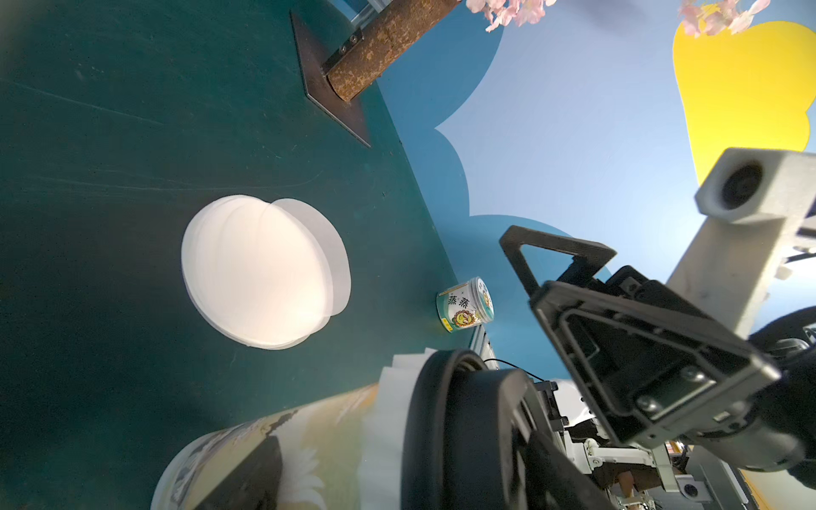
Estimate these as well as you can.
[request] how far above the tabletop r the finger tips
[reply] 0.142 metres.
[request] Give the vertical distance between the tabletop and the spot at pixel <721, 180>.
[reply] 0.286 metres.
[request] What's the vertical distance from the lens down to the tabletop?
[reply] 0.201 metres.
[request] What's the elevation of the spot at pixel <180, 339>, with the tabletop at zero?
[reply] 0.000 metres.
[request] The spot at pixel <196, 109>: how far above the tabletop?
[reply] 0.000 metres.
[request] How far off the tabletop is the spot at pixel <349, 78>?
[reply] 0.023 metres.
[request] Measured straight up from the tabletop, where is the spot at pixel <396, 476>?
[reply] 0.153 metres.
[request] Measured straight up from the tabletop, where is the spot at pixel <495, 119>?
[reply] 0.173 metres.
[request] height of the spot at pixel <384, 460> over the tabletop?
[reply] 0.149 metres.
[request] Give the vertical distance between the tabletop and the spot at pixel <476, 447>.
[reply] 0.172 metres.
